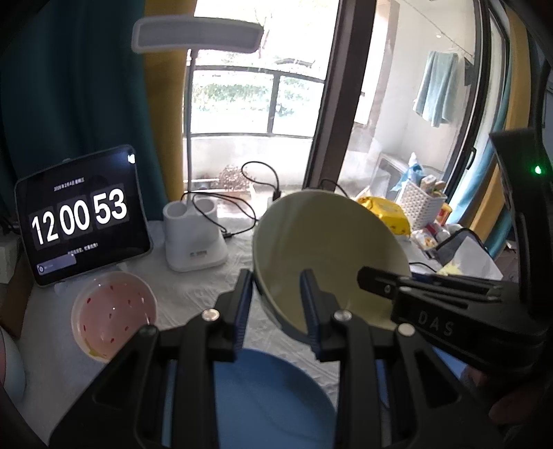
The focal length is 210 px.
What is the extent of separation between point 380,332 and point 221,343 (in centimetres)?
6.3

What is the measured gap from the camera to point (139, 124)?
9.22 inches

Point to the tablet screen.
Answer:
[81, 216]

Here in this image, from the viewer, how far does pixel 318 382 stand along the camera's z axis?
0.649 feet

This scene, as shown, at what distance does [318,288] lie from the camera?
10.1 cm

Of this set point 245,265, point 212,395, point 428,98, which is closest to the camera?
point 212,395

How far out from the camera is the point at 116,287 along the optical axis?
8.26 inches

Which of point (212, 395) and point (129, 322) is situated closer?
point (212, 395)

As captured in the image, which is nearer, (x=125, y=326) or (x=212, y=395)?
(x=212, y=395)

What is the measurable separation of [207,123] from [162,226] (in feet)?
1.216

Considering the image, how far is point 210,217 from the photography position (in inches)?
12.69

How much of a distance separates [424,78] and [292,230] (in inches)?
78.73

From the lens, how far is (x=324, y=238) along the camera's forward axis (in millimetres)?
182

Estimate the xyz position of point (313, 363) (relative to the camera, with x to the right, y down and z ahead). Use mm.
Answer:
(48, 174, 219)

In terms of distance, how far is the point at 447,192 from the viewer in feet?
2.741

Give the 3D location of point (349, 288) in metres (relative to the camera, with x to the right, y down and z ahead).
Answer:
(0.065, 0.057, 0.172)

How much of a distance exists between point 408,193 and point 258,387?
0.533 metres

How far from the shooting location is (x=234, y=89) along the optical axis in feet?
1.684
